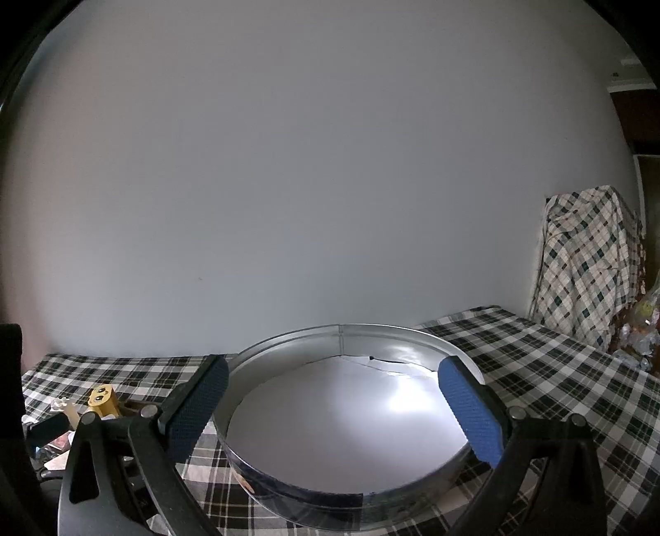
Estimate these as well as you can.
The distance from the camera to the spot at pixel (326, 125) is 0.366 m.
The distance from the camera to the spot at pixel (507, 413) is 0.060 m.
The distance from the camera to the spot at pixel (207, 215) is 0.364 m.
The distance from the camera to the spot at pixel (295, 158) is 0.371 m.
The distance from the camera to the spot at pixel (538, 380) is 0.246 m.
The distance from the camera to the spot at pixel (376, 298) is 0.456 m.
